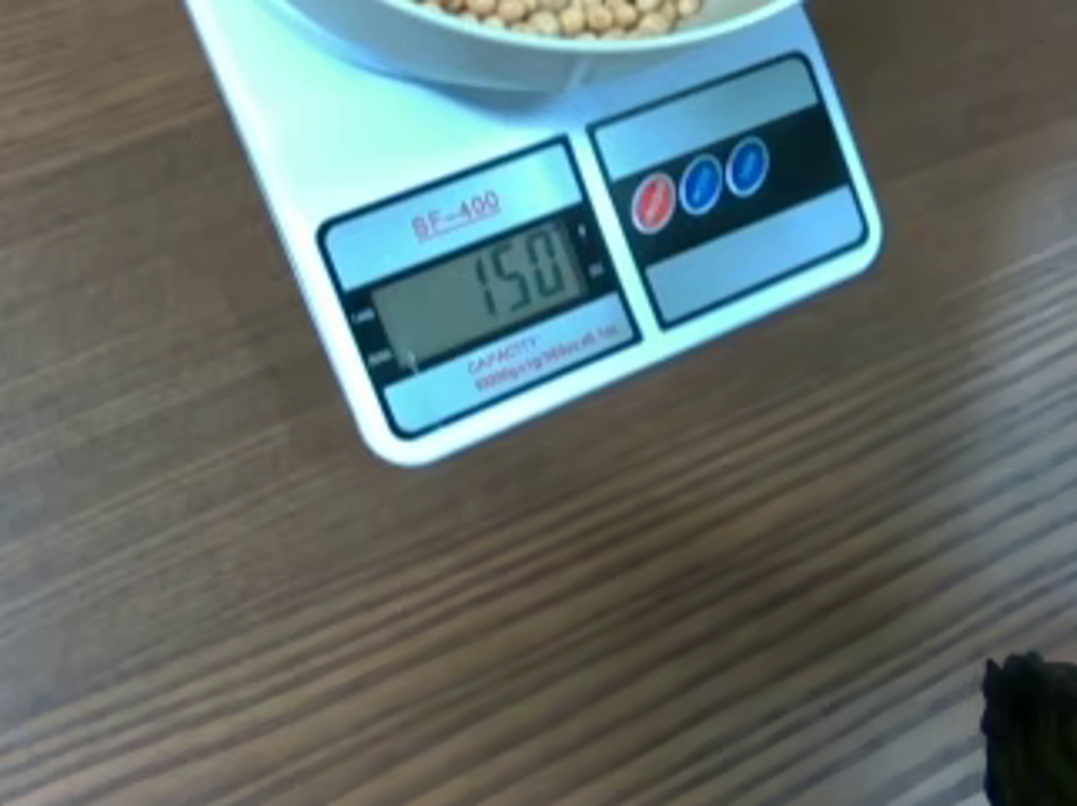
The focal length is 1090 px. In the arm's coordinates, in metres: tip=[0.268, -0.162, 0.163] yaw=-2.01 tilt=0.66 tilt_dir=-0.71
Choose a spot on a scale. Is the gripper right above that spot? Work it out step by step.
Scale: at (533, 235)
Spot straight below the gripper: (358, 587)
Error right in the image: about 0.038 m
Error up in the image: about 0.085 m
Image right, in the arm's axes = (cos(yaw), sin(yaw)) = (cos(-2.01), sin(-2.01)) = (-0.425, -0.905)
Image up, in the arm's axes = (-sin(yaw), cos(yaw)) = (0.905, -0.425)
Move = error right * image right + error up * image up = 0.038 * (-0.425, -0.905) + 0.085 * (0.905, -0.425) = (0.061, -0.071) m
New position = tip + move = (0.268, -0.162) + (0.061, -0.071) = (0.329, -0.233) m
Distance to move = sqrt(0.061^2 + (-0.071)^2) = 0.094 m
Lined up (within 0.02 m)? 0.094 >= 0.02, so no
